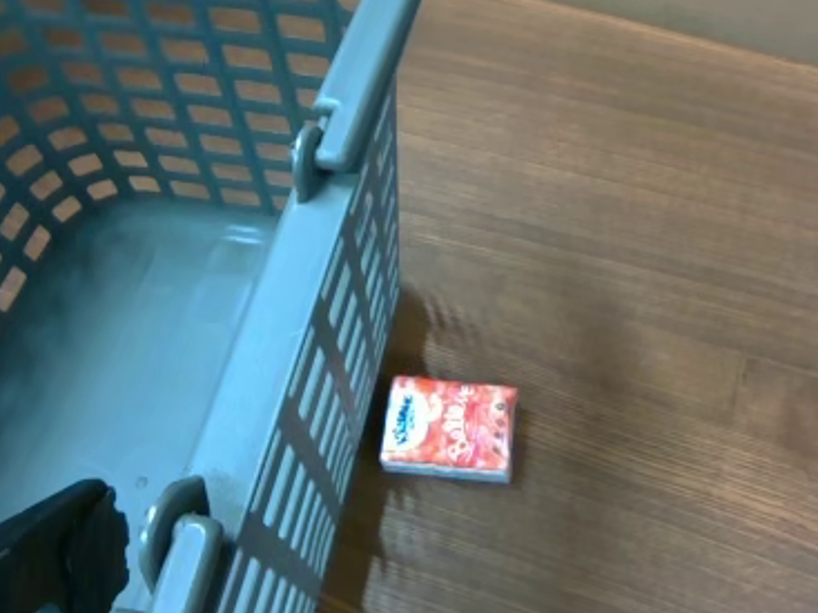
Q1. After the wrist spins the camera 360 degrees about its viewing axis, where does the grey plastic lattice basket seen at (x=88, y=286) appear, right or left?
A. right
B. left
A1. B. left

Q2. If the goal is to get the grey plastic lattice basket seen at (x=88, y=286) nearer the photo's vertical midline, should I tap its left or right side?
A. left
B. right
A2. A. left

